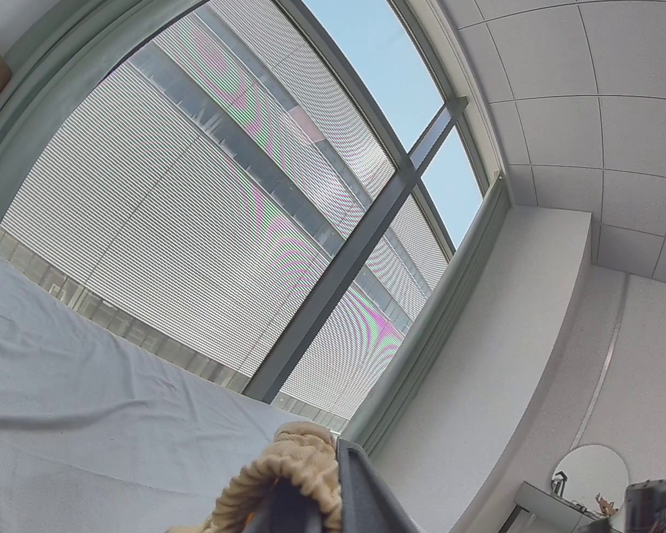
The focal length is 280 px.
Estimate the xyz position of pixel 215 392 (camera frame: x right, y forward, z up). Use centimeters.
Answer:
(-46.9, 99.5, -49.5)

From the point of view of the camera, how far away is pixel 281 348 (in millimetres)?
1425

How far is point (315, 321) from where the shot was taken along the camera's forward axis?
4.679 feet

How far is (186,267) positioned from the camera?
3.634 ft

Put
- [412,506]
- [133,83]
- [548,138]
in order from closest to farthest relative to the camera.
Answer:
[133,83], [412,506], [548,138]

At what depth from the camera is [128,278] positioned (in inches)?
37.66

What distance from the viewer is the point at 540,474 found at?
1598mm

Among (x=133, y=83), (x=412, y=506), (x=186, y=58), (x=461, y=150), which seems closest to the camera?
(x=133, y=83)

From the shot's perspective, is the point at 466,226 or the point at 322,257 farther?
the point at 466,226

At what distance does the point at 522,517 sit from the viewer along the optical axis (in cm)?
138.9

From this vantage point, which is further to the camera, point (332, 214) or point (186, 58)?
point (332, 214)

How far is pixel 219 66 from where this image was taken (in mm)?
1054

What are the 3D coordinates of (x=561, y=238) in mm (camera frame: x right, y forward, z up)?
(1989, 2064, 289)

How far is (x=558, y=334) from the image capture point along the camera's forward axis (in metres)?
1.655

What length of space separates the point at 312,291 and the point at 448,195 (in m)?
1.430

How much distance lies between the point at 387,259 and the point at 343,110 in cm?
92.3

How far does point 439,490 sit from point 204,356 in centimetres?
167.2

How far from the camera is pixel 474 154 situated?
7.689 feet

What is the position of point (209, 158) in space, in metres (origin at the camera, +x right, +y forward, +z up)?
(-0.516, 1.104, 0.465)

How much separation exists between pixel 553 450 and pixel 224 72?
334.1 cm

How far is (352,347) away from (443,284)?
2.767 feet

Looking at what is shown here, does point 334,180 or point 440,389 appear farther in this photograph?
point 440,389

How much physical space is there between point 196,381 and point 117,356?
0.359 m
